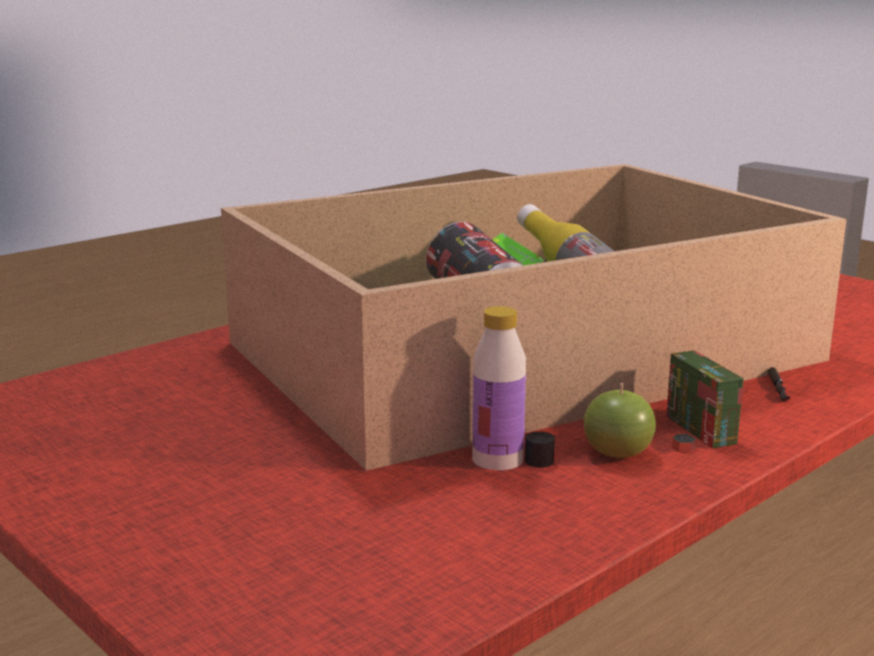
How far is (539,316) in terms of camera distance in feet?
3.392

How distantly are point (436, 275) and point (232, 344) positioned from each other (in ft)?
0.984

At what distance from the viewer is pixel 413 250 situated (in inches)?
54.94

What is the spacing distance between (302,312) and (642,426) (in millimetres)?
353

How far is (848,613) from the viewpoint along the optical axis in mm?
2405

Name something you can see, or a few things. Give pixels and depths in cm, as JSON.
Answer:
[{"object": "bottle", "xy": [499, 393], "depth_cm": 96.4}]

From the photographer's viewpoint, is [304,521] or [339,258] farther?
[339,258]

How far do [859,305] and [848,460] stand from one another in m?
1.849

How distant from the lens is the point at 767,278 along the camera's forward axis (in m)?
1.169

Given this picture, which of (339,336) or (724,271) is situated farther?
(724,271)

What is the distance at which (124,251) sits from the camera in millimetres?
5448

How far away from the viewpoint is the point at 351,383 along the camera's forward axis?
986 mm

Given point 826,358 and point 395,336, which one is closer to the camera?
point 395,336

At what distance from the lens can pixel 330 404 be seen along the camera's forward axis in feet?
3.429

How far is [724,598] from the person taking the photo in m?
2.465

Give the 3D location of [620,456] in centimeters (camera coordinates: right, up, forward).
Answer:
(17.1, -11.9, 99.5)

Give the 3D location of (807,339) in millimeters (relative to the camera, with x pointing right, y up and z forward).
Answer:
(428, -13, 1230)

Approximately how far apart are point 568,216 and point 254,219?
46.1 centimetres
